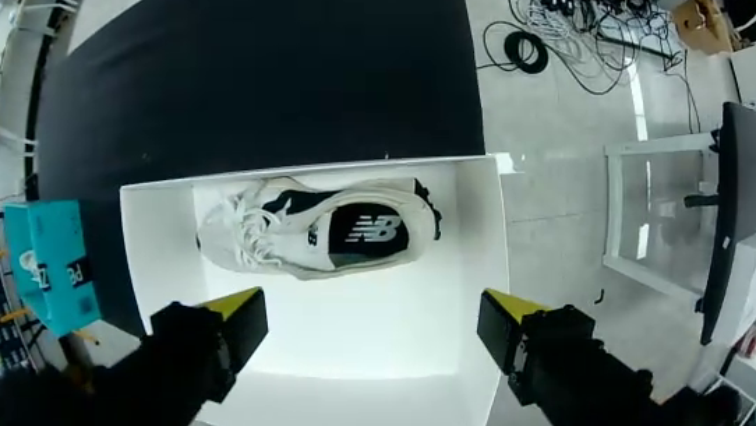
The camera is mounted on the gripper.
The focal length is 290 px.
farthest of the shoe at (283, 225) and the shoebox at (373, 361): the shoebox
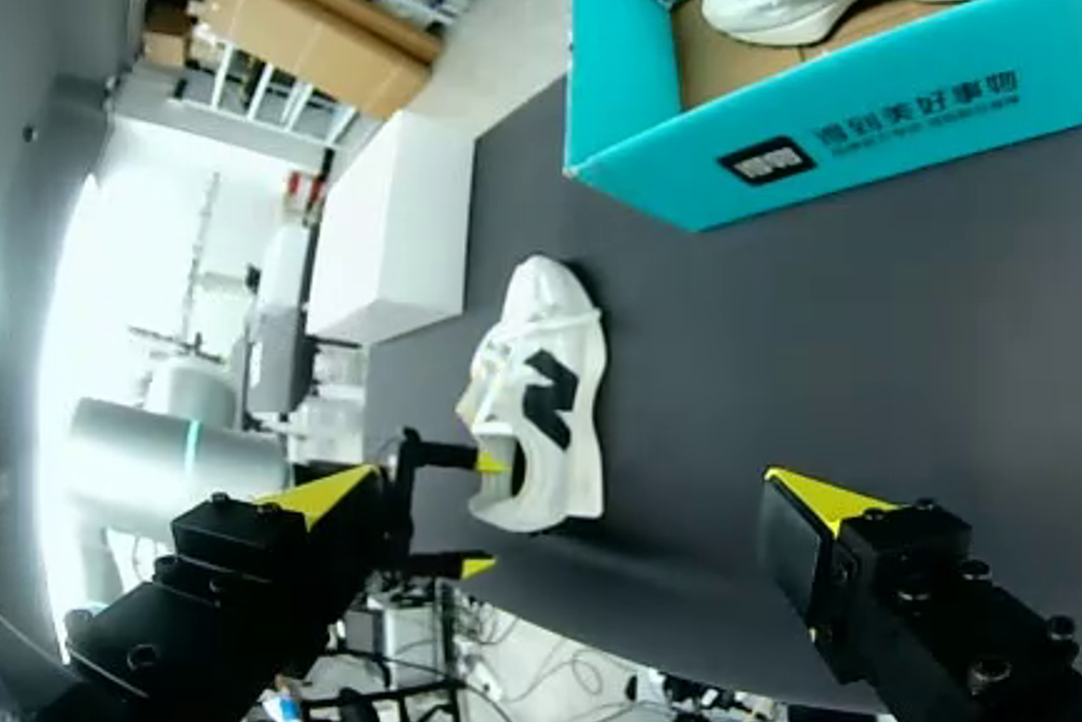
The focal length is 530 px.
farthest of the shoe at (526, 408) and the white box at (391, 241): the white box
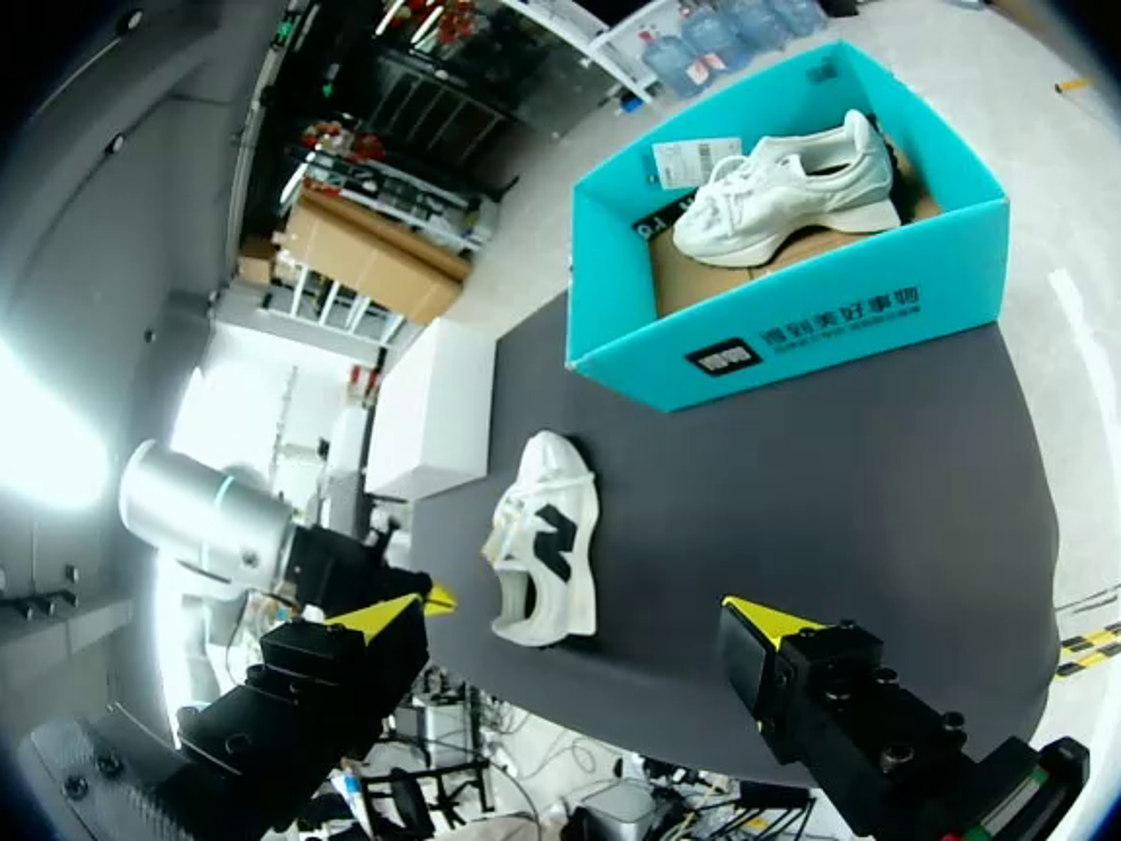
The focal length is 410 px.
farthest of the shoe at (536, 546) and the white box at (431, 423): the white box
